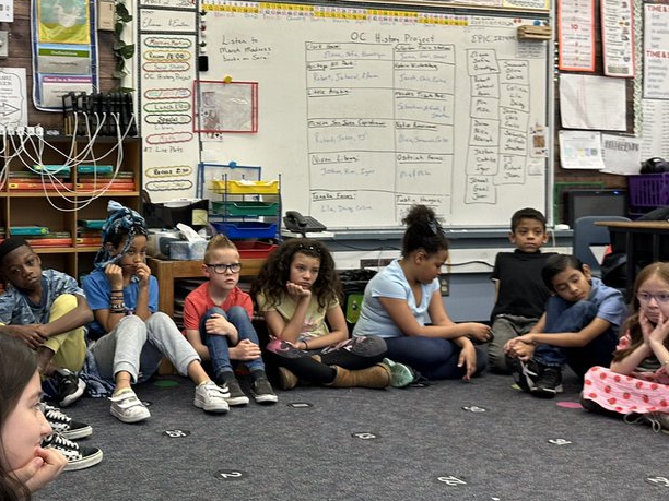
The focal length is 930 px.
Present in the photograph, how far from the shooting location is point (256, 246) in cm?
500

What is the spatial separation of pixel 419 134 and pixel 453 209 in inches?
21.4

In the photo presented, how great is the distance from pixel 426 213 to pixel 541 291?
71cm

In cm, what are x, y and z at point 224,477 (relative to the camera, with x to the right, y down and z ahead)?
(-34, 69, 283)

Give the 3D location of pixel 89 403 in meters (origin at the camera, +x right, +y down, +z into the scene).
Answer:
(-1.04, 0.65, 3.84)

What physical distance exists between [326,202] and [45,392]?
8.41 feet

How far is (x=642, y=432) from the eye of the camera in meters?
3.58

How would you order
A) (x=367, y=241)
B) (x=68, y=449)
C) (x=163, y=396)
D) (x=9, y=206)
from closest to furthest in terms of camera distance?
1. (x=68, y=449)
2. (x=163, y=396)
3. (x=9, y=206)
4. (x=367, y=241)

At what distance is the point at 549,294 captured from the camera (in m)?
4.94

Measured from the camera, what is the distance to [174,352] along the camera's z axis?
4.01m

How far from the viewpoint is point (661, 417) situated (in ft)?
11.8

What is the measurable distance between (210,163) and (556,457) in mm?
2978

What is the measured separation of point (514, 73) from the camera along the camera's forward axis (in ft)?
20.9

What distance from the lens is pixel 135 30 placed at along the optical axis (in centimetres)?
527

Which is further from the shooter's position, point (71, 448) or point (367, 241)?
point (367, 241)

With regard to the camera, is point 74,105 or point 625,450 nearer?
point 625,450

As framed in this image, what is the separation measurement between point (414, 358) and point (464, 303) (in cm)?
189

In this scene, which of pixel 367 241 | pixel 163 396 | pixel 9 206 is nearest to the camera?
pixel 163 396

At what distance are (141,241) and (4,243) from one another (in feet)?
2.05

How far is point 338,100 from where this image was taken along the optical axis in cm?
588

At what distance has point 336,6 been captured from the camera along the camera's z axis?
583cm

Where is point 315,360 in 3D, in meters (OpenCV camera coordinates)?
(-0.09, 0.49, 4.20)

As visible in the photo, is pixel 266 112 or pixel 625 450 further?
pixel 266 112
